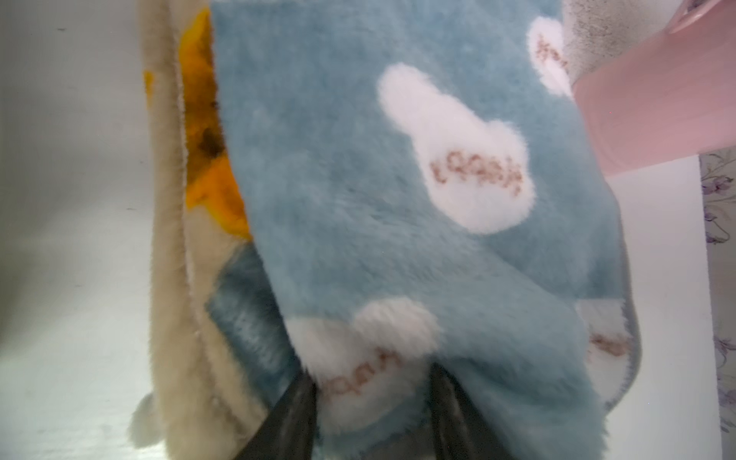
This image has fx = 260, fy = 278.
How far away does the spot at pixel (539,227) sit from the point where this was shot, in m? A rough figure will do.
~0.11 m.
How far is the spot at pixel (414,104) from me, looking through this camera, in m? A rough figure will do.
~0.09 m.
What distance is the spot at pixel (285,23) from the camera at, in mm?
~84 mm.
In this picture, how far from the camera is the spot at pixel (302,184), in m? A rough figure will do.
~0.08 m.
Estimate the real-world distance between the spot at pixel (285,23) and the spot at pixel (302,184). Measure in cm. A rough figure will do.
~5 cm.
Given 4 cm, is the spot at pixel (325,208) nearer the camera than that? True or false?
False.
